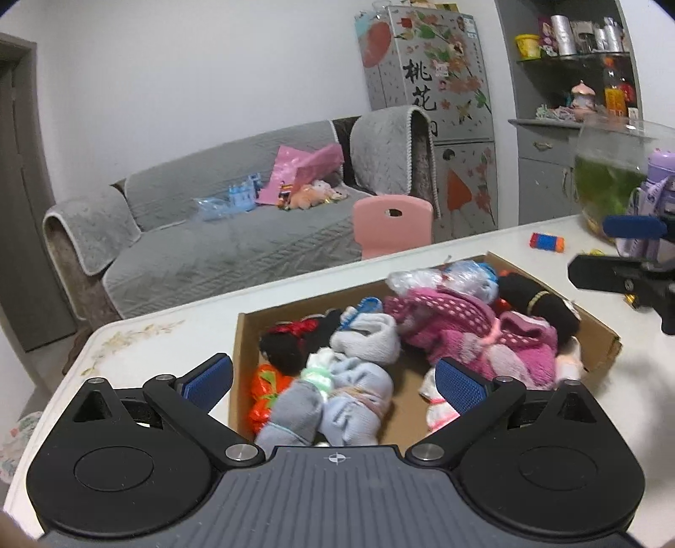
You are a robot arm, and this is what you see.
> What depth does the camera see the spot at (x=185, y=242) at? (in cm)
112.8
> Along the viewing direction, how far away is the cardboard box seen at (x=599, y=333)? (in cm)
21.2
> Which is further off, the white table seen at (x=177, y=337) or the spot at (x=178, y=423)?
white table seen at (x=177, y=337)
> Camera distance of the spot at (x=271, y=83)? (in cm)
138.0
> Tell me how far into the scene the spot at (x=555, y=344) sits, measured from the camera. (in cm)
21.4
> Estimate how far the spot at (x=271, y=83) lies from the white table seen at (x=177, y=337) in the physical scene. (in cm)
150.9
